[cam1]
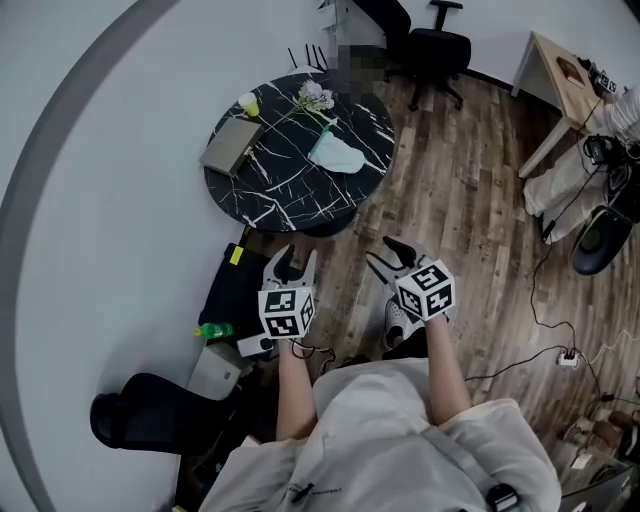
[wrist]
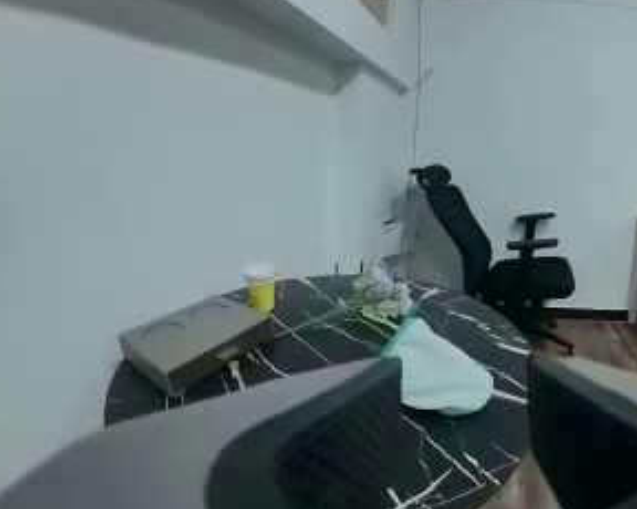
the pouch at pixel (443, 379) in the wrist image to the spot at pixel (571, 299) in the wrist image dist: 1.93 metres
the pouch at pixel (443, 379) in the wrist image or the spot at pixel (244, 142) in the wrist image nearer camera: the pouch at pixel (443, 379) in the wrist image
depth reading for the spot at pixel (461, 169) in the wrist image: 1.86 metres
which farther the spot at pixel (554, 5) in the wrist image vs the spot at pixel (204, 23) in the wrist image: the spot at pixel (554, 5) in the wrist image
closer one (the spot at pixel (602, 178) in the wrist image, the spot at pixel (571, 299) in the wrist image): the spot at pixel (602, 178) in the wrist image
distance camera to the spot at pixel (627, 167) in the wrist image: 1.35 metres
